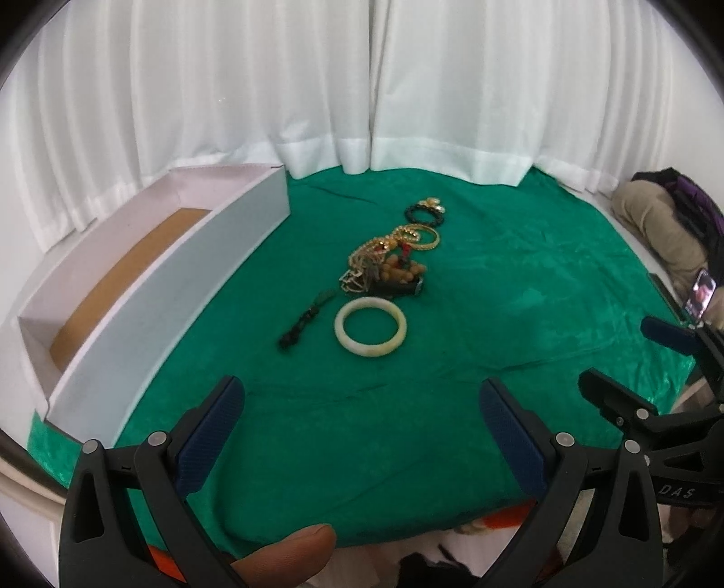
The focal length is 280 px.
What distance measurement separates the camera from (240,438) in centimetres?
21.1

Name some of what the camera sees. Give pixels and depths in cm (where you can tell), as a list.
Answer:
- green cloth [498,294]: 34.3 cm
- black bead bracelet [423,211]
- long white open box [172,290]: 26.2 cm
- gold bangle [426,236]
- watch [397,288]: 32.7 cm
- pale jade bangle [370,329]

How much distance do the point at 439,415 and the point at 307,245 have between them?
0.299m

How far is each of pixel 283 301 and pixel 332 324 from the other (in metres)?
0.071

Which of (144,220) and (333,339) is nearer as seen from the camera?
(333,339)

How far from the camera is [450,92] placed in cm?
49.4

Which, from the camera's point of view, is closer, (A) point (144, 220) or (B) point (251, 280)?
(B) point (251, 280)

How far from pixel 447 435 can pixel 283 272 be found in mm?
282

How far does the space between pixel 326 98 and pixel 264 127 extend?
0.160 m

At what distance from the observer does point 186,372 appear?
255 mm

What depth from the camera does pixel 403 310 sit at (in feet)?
1.055

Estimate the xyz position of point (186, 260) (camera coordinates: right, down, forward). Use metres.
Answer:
(-0.196, -0.046, 0.273)

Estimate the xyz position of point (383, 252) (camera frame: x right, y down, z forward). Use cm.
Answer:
(3.4, -6.7, 38.1)

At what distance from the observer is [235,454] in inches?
7.85

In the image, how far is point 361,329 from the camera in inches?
11.91

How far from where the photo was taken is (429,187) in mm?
560

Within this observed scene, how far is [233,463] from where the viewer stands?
0.193 m
